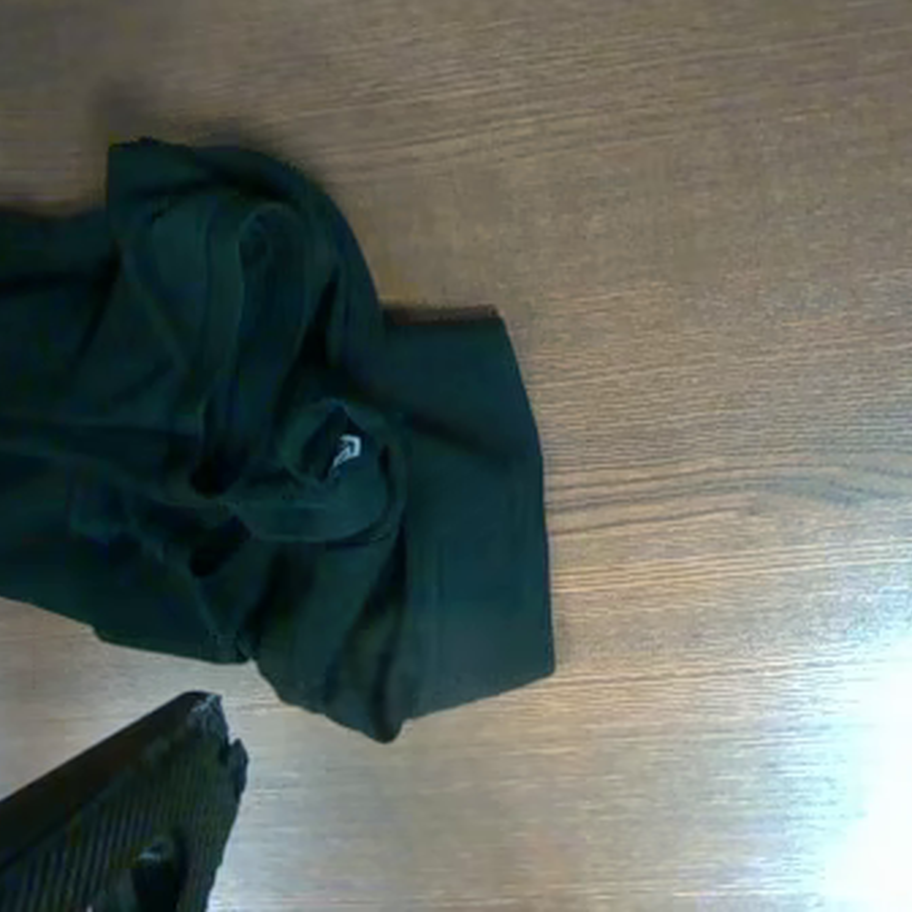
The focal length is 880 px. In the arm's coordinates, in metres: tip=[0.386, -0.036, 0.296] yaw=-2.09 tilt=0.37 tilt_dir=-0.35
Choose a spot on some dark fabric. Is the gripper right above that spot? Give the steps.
Dark fabric: pixel (101, 411)
Going straight down, the gripper lands at: (627, 455)
Gap right in the image ≈ -0.226 m
Gap up in the image ≈ 0.021 m
Image right, in the arm's axes = (cos(yaw), sin(yaw)) = (cos(-2.09), sin(-2.09)) = (-0.496, -0.868)
Image up, in the arm's axes = (-sin(yaw), cos(yaw)) = (0.868, -0.496)
Move = gap right × image right + gap up × image up = -0.226 × (-0.496, -0.868) + 0.021 × (0.868, -0.496) = (0.130, 0.186) m
Target = tip + move = (0.386, -0.036) + (0.130, 0.186) = (0.516, 0.150) m
Length of the move = √(0.130² + 0.186²) = 0.227 m
Lined up (within 0.02 m)? 0.227 ≥ 0.02, so no
